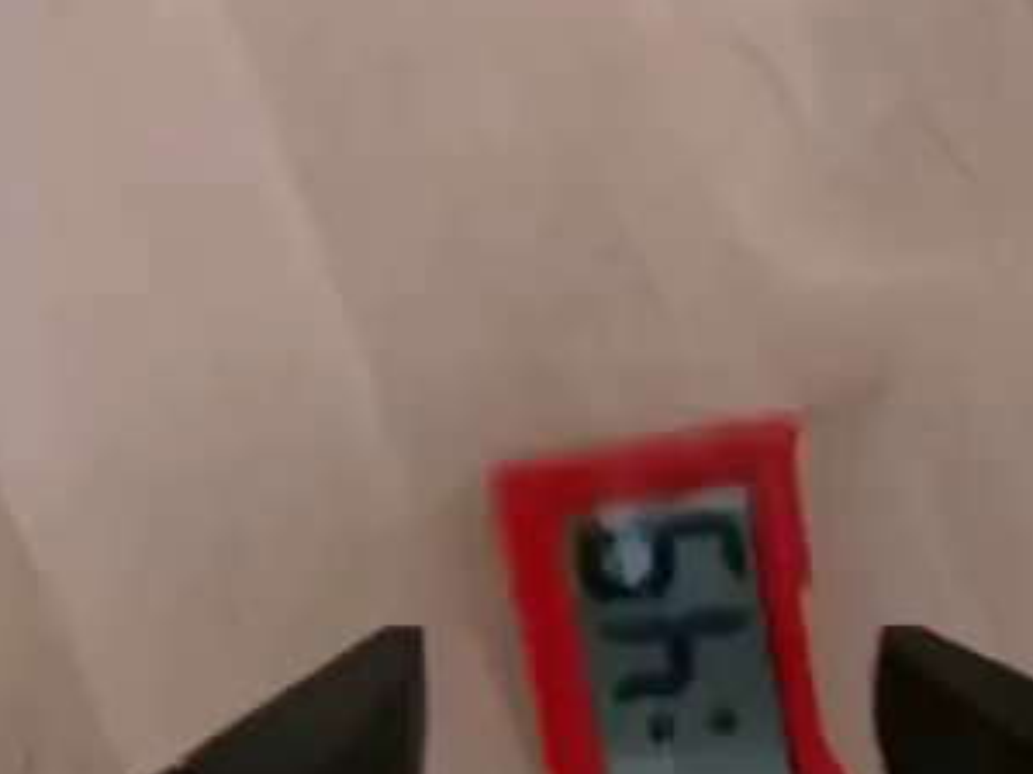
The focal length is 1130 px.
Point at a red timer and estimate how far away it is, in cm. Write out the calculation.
Position in the image: (682, 699)
Endpoints: (541, 732), (813, 682)
Span in the image = √((813 - 541)² + (732 - 682)²) = 277 px
Real span ≈ 3.4 cm
Distance = focal length · real span / span in the image = 1130 · 3.4 / 277 = 13.9 cm
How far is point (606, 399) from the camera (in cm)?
14.2
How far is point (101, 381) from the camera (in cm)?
13.7
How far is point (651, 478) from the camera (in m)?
0.136
